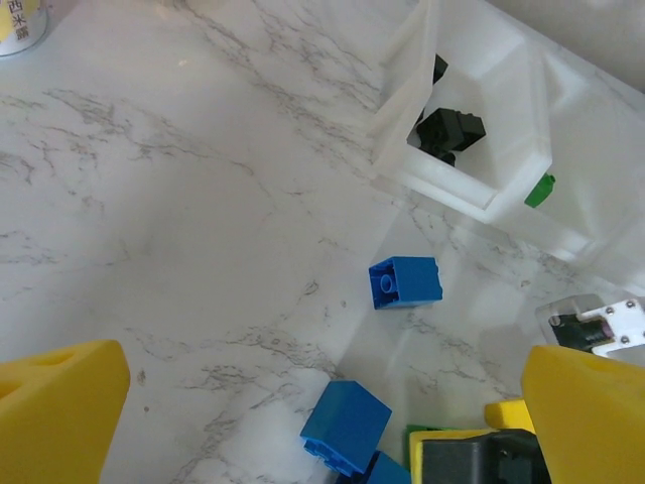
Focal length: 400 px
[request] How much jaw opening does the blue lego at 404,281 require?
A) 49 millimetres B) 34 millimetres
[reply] B
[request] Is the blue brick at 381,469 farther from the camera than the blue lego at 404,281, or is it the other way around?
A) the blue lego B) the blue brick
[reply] A
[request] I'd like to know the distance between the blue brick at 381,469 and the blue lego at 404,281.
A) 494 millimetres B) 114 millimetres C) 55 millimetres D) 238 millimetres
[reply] B
